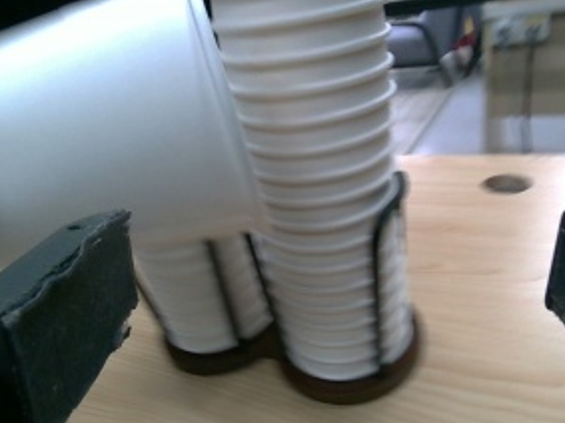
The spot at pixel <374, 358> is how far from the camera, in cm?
Its depth is about 26.5cm.
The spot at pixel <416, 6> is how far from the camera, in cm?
Its depth is about 114.8cm.
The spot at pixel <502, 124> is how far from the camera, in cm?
Its depth is about 159.6cm.
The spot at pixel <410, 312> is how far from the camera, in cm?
Its depth is about 29.3cm.
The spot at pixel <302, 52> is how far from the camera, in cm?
Its depth is about 18.0cm.
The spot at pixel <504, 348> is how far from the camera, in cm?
Its depth is about 28.2cm.
